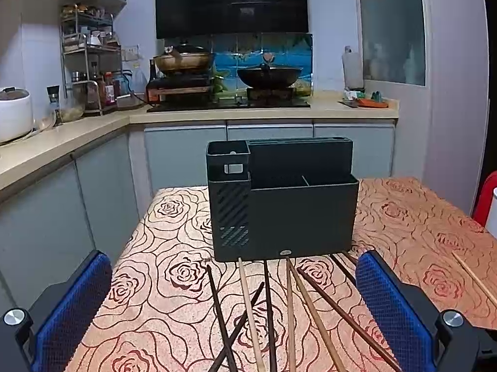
Query: Viewing this image upside down (turned, not mirrored), which side of the light bamboo chopstick seen at (310, 304) is the rice cooker seen at (0, 113) on, left or right?
Result: right
Query: To push the rice cooker seen at (0, 113) off the farther of the photo's left and right edges, which side of it do I poke, left or right?
Result: left
Query: Would the light bamboo chopstick seen at (310, 304) lead if the light bamboo chopstick seen at (310, 304) and the rice cooker seen at (0, 113) got reeled in toward the camera together?
Result: yes
Query: First claim: the rice cooker seen at (0, 113) is closer to the camera than the light bamboo chopstick seen at (310, 304). Second claim: the light bamboo chopstick seen at (310, 304) is closer to the camera than the rice cooker seen at (0, 113). Which should be accepted, the second claim or the first claim?
Result: the second claim
